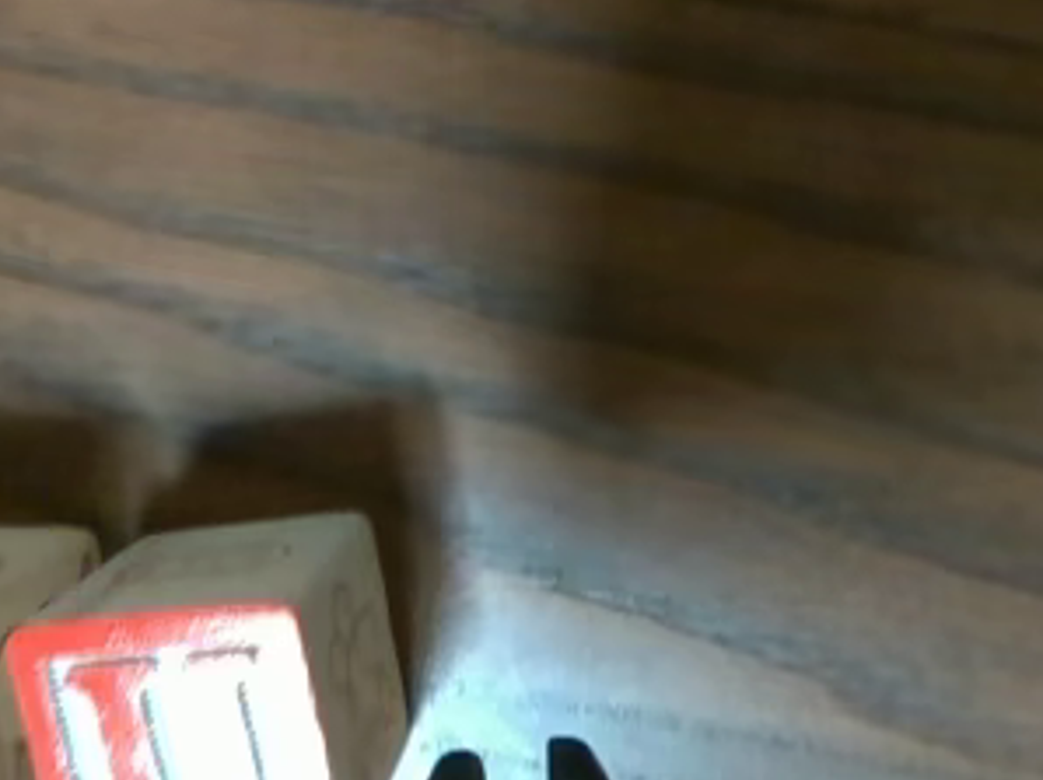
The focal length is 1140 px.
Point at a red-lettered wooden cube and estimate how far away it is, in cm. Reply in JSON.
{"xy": [204, 669], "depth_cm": 10.8}
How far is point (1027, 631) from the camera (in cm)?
12.6
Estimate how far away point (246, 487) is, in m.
0.135
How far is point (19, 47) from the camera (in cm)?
12.8
